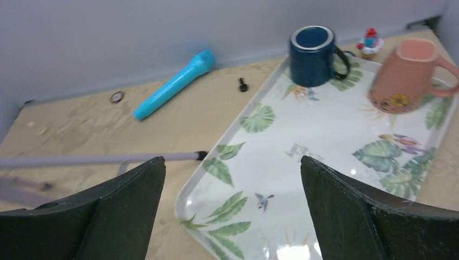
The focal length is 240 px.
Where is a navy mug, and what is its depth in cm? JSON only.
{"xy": [314, 49], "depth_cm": 40.6}
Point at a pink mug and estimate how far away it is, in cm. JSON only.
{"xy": [402, 82], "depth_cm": 34.7}
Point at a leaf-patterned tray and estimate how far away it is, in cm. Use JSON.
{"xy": [243, 211], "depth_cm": 38.1}
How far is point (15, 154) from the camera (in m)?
0.618
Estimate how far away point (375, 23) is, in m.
0.507
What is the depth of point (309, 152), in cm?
40.0
